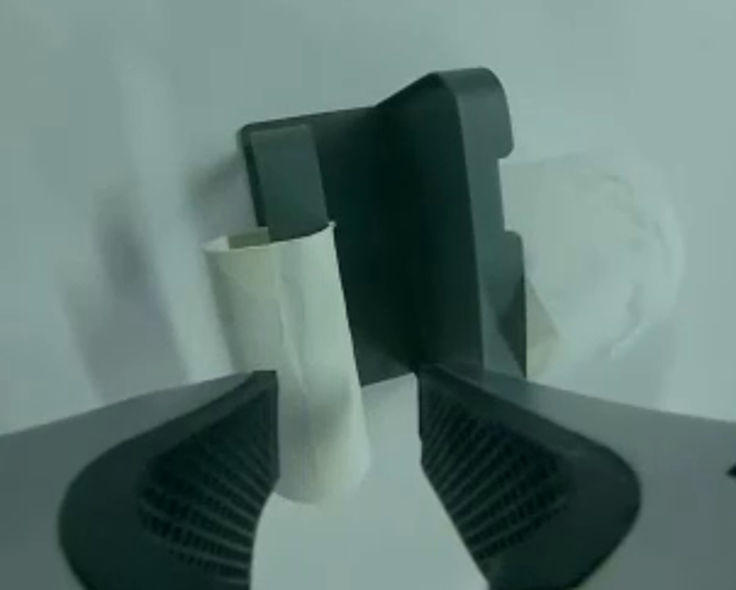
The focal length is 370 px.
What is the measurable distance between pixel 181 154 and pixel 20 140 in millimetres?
88

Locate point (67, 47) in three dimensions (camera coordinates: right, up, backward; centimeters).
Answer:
(-15.1, 11.4, -12.0)

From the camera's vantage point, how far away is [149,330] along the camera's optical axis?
18.3cm

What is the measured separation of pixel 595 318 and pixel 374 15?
0.29 meters

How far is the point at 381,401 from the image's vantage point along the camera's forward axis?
9.30 inches

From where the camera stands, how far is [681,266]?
0.33 m

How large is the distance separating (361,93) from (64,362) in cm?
22.4

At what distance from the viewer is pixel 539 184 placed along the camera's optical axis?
9.10 inches

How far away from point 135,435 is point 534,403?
72mm

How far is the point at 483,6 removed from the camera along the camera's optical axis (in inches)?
7.02

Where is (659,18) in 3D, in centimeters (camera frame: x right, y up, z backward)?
(27.7, 23.2, -22.7)

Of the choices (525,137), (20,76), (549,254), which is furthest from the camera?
(549,254)

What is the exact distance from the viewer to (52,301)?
16.1cm

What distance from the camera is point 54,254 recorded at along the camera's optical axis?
0.15m

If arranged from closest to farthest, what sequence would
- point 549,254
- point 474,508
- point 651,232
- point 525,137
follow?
point 474,508 → point 525,137 → point 549,254 → point 651,232

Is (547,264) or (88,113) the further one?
(547,264)

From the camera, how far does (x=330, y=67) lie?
0.17 meters

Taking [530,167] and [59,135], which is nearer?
[59,135]

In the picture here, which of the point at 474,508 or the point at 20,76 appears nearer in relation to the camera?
the point at 474,508

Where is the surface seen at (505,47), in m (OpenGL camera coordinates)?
(0.092, 0.152, -0.192)

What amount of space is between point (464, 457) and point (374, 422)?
163 millimetres

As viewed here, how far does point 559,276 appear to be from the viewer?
10.30 inches

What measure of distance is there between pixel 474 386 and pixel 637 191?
29.5cm
